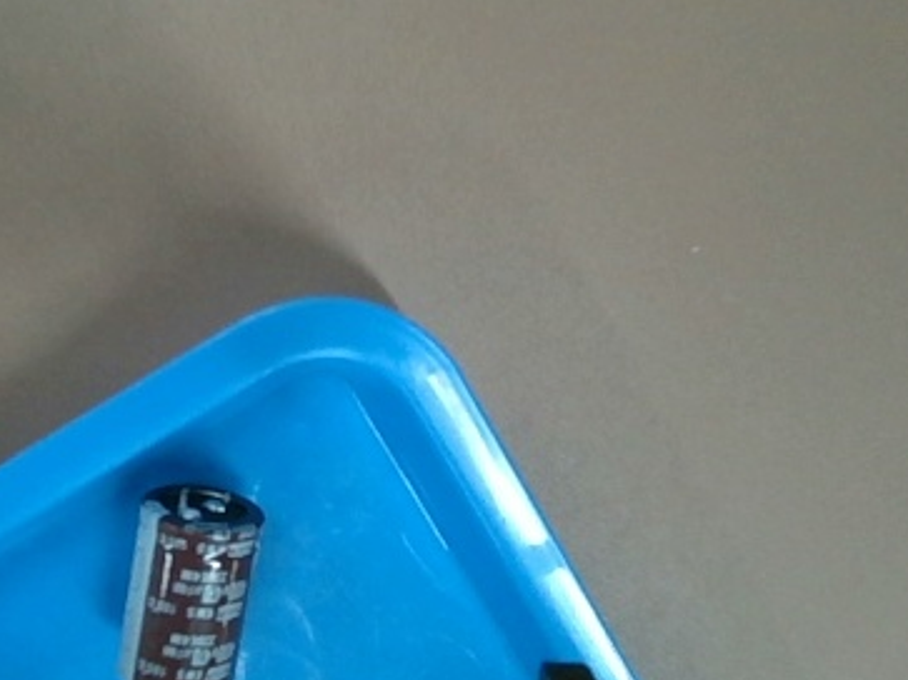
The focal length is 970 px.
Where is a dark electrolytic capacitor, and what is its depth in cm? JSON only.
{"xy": [196, 531], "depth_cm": 22.2}
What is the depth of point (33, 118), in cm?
22.9
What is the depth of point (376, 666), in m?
0.264
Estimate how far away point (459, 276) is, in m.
0.247
